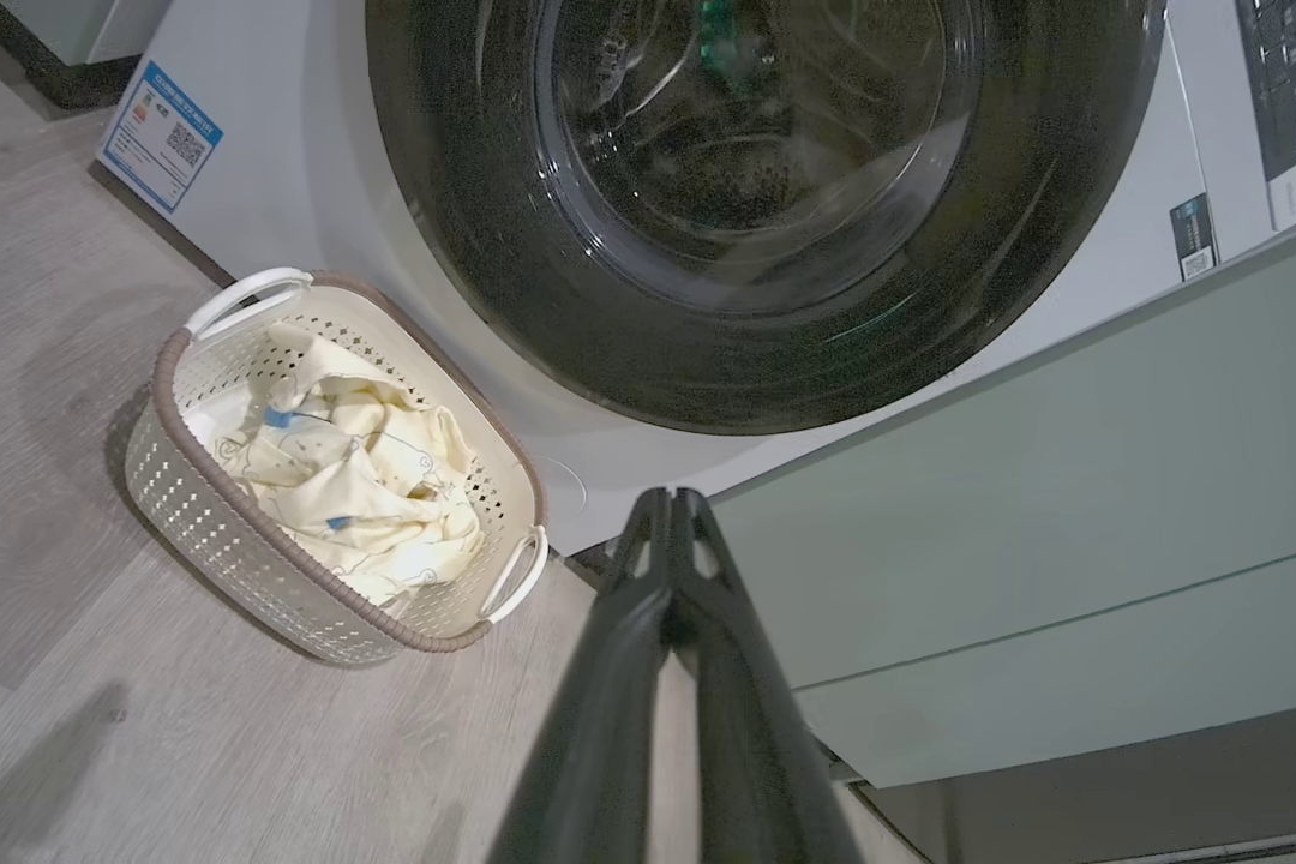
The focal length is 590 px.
What's the blue label @ x=161, y=132's width? Measure in cm. Answer in JSON. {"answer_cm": 7.6}
What's the z-distance of the blue label @ x=161, y=132 from the camera? Measure in cm. Answer in JSON. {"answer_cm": 44.4}
